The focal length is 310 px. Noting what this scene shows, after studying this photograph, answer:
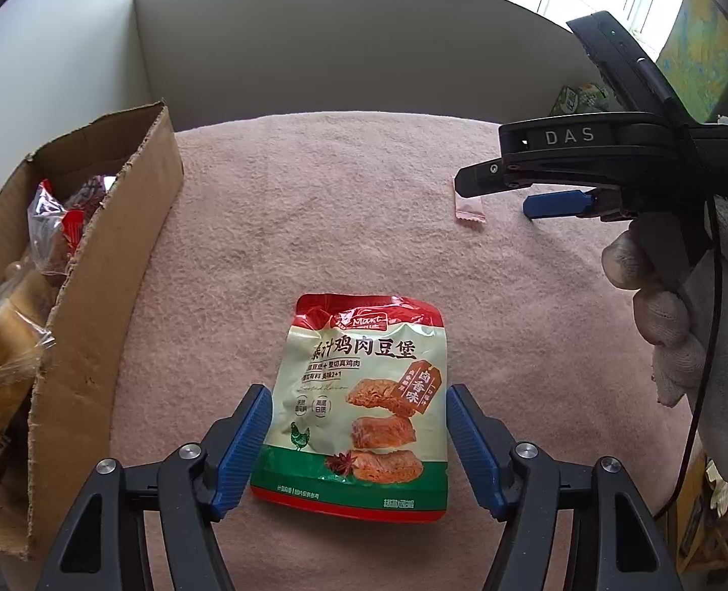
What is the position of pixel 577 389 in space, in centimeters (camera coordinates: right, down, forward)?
(12.4, 5.3, 14.4)

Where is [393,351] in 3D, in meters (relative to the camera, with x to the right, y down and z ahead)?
(0.011, 0.021, 0.116)

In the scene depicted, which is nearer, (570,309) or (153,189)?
(153,189)

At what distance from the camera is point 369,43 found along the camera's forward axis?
51.8 centimetres

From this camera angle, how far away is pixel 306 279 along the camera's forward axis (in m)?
0.160

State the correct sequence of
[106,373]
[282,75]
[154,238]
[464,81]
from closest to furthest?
[106,373] → [154,238] → [282,75] → [464,81]

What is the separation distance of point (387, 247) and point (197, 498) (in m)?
0.155

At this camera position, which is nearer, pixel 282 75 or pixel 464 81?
pixel 282 75

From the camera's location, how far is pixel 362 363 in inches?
4.48

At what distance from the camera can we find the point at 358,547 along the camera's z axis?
95 mm

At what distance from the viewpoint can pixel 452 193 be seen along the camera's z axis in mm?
215

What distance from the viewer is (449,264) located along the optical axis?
0.589 feet

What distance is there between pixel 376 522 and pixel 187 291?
0.145 metres

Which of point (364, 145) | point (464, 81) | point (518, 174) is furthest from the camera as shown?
point (464, 81)

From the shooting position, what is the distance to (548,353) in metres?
0.154

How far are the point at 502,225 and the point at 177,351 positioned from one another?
21.8cm

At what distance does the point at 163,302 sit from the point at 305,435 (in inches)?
4.17

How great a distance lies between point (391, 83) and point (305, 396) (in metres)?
0.751

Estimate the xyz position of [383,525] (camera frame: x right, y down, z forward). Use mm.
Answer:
(8, 94, 101)

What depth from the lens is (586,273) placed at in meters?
0.197

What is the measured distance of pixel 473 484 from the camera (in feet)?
0.247

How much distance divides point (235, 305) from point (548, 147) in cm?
16.4
